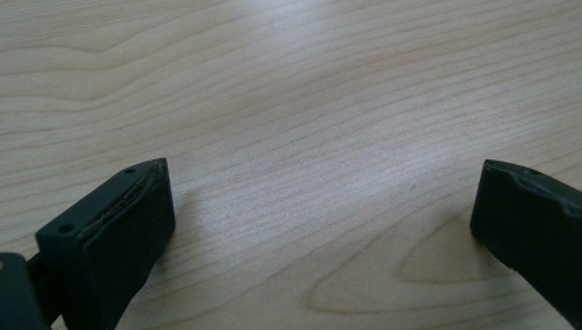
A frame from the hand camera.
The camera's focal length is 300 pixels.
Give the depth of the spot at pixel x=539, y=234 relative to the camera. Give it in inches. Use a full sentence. From where the picture was taken, the spot at pixel x=539, y=234 is about 2.4 inches away.
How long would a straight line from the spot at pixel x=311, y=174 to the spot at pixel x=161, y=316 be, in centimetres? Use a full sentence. The actual distance between the spot at pixel x=311, y=174 and the spot at pixel x=161, y=316 is close to 6.2 centimetres.
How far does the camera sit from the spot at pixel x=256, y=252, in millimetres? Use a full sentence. The distance between the lens and the spot at pixel x=256, y=252 is 94 millimetres.
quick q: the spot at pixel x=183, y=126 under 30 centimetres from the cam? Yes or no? Yes
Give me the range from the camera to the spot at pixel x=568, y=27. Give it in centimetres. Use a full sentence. The range from the camera to the spot at pixel x=568, y=27 is 13.0 centimetres.
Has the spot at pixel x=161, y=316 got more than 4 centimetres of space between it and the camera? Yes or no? Yes
